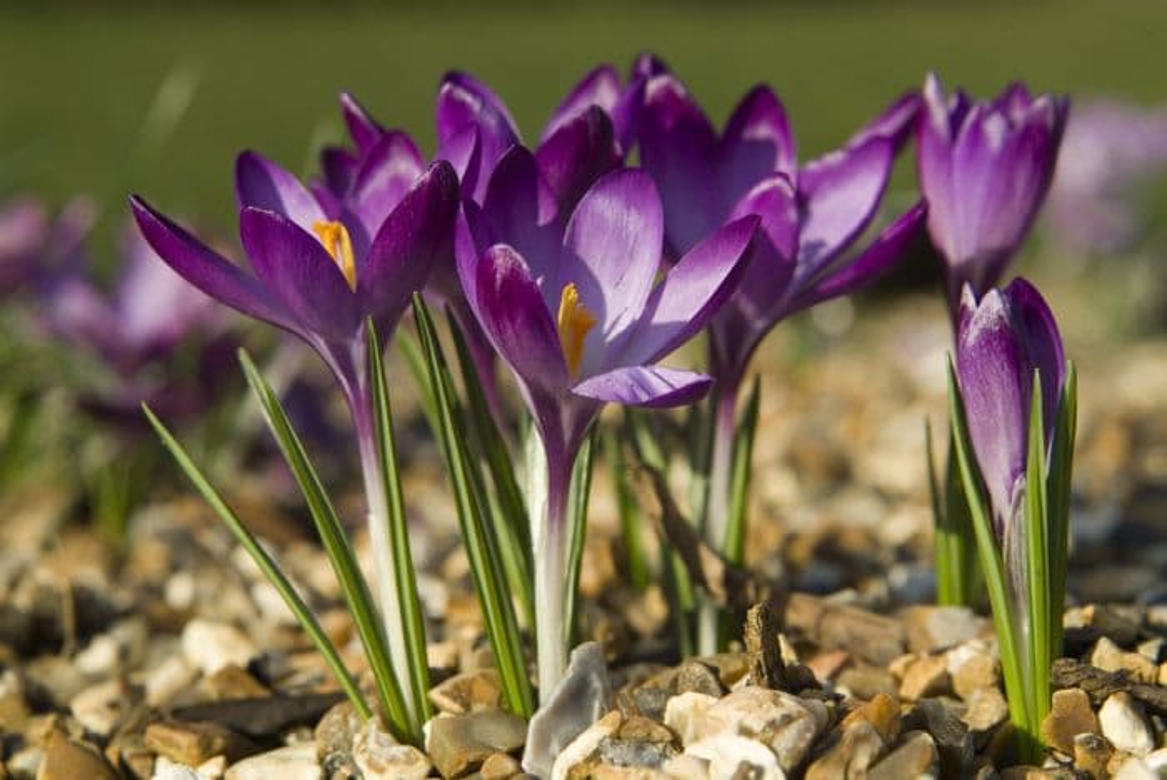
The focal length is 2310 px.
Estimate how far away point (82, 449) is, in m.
0.746
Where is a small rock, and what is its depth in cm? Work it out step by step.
Location: (941, 627)
Endpoints: (907, 630), (986, 624)
Apparent size = sqrt((986 - 907)^2 + (630 - 624)^2) = 79 px
True size: about 1.8 cm
Distance from the camera = focal length * true size / apparent size = 2310 * 1.8 / 79 = 52.6 cm
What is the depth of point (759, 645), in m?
0.454
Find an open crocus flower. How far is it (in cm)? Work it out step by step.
Location: (332, 297)
Endpoints: (287, 172), (412, 717)
Apparent size = sqrt((412 - 287)^2 + (717 - 172)^2) = 559 px
True size: about 10.8 cm
Distance from the camera = focal length * true size / apparent size = 2310 * 10.8 / 559 = 44.6 cm
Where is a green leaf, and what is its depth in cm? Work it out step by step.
Location: (474, 522)
Endpoints: (417, 295), (524, 715)
Apparent size = sqrt((524 - 417)^2 + (715 - 295)^2) = 433 px
True size: about 8.7 cm
Distance from the camera = focal length * true size / apparent size = 2310 * 8.7 / 433 = 46.4 cm
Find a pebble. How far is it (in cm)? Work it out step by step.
Location: (215, 645)
Endpoints: (182, 639), (257, 654)
Apparent size = sqrt((257 - 182)^2 + (654 - 639)^2) = 76 px
True size: about 1.9 cm
Distance from the camera = focal length * true size / apparent size = 2310 * 1.9 / 76 = 57.8 cm
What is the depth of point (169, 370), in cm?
74.1
